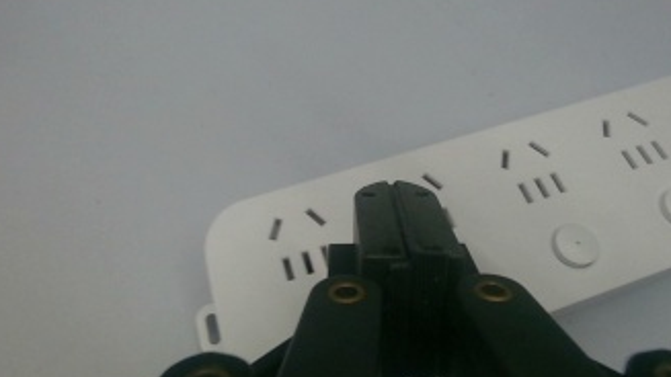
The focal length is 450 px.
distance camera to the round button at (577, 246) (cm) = 14.2
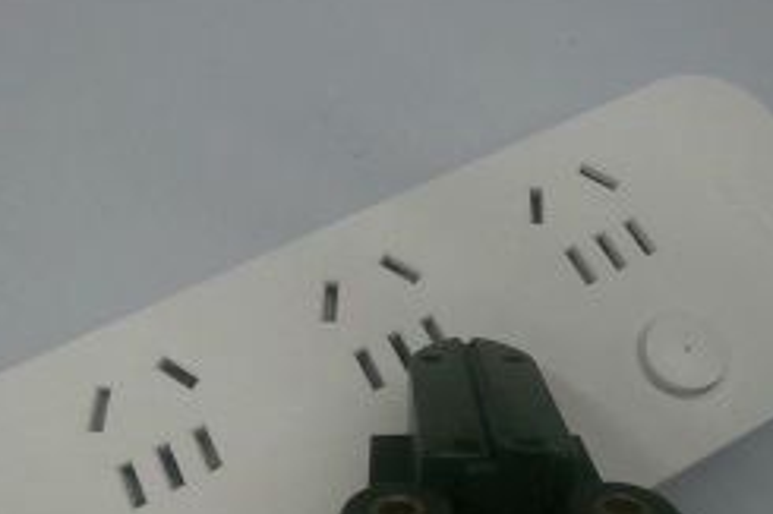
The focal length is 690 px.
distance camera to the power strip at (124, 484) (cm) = 10.8
